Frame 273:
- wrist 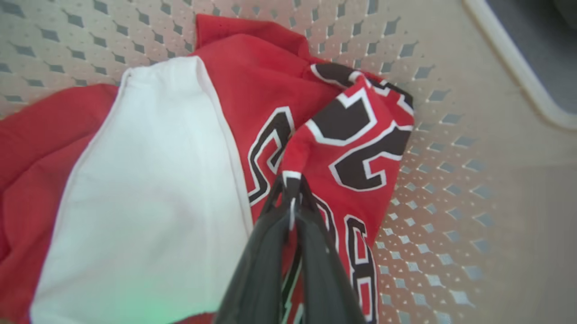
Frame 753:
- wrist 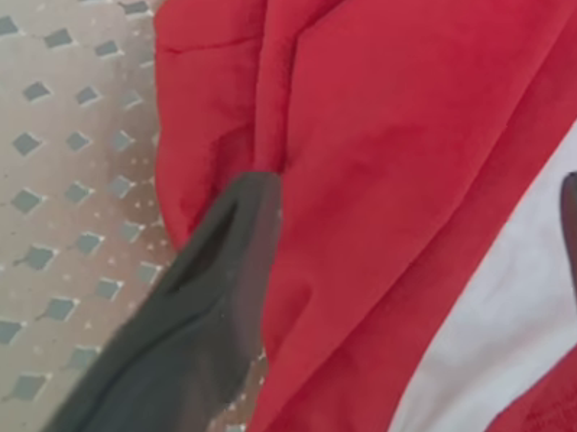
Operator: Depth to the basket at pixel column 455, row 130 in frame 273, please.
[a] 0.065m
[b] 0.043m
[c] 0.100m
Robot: [c]
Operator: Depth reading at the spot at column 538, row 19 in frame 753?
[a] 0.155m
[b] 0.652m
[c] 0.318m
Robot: [a]
